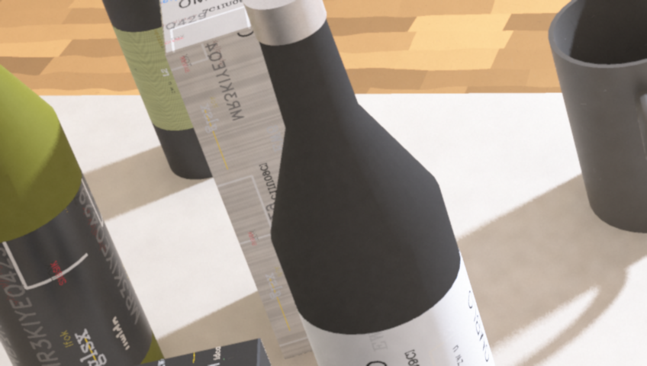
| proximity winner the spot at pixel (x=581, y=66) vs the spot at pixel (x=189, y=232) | the spot at pixel (x=581, y=66) |
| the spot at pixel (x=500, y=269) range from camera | 1036 mm |
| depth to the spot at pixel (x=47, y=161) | 915 mm |
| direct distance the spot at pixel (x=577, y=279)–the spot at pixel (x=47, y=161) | 298 mm |
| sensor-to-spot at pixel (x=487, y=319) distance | 1005 mm |
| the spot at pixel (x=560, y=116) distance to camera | 1137 mm |
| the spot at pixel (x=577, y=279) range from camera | 1011 mm |
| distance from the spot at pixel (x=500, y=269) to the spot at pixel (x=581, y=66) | 132 mm |
